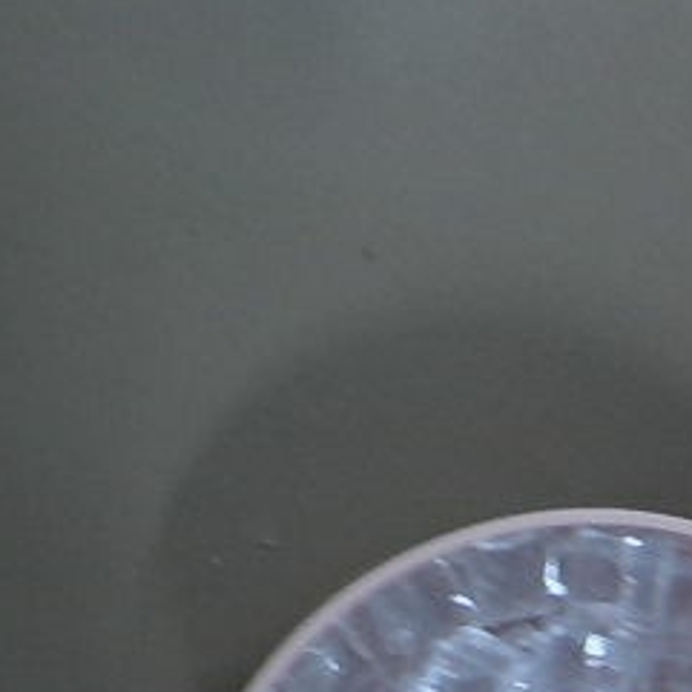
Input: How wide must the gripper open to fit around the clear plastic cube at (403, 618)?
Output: 2.8 centimetres
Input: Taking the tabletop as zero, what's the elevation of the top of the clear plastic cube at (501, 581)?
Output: 8.5 centimetres
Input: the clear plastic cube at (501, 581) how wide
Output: 2.2 centimetres
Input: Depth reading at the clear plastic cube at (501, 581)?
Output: 32.9 centimetres
